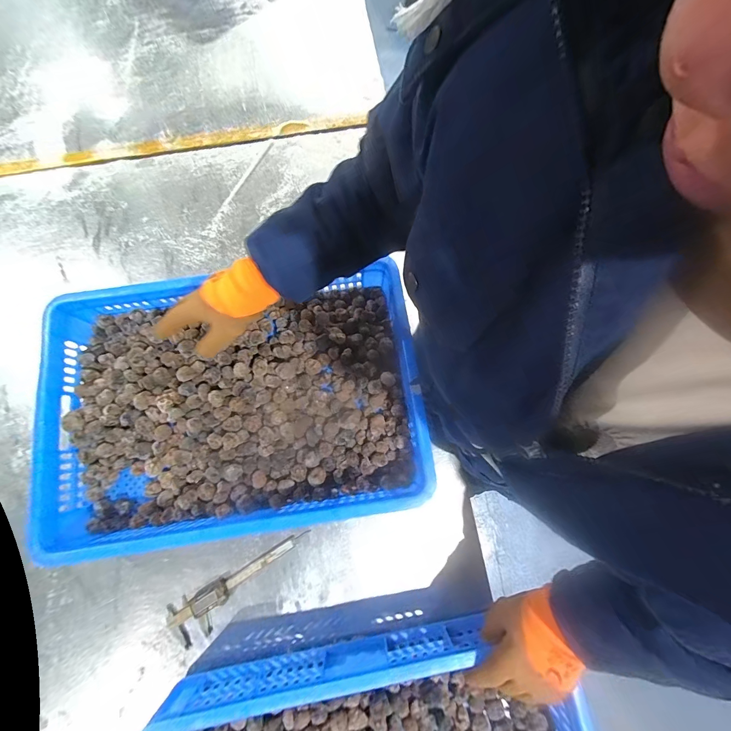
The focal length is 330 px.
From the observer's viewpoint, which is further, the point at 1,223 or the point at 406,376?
the point at 1,223

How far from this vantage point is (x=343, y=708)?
0.47 meters

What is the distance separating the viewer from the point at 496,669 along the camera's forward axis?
42.8cm

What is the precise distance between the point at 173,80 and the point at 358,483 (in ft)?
3.20

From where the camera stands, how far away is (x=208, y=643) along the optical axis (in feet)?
1.75

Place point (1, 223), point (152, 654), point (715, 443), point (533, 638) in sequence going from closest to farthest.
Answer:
1. point (715, 443)
2. point (533, 638)
3. point (152, 654)
4. point (1, 223)

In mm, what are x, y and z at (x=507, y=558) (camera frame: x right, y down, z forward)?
(521, 710, 1228)

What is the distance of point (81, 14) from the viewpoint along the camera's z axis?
814 millimetres

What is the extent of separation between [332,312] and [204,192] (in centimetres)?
39.4

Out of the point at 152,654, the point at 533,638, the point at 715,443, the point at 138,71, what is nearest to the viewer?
the point at 715,443

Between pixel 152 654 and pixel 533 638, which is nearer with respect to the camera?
pixel 533 638

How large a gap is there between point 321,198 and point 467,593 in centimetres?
63.7

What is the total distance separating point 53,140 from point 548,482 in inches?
43.30

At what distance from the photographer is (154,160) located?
729mm

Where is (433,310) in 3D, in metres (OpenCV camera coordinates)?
(0.046, -0.037, 0.226)

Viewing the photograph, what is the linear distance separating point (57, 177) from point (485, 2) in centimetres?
93.6

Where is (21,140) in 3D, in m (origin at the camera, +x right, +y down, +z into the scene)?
(-0.754, -0.492, 0.731)

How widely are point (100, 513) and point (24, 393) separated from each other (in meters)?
0.28

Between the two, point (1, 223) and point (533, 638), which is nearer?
point (533, 638)

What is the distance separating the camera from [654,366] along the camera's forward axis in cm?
15.8

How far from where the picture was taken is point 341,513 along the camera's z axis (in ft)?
1.58

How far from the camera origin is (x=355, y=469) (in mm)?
558

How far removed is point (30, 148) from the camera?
28.53 inches
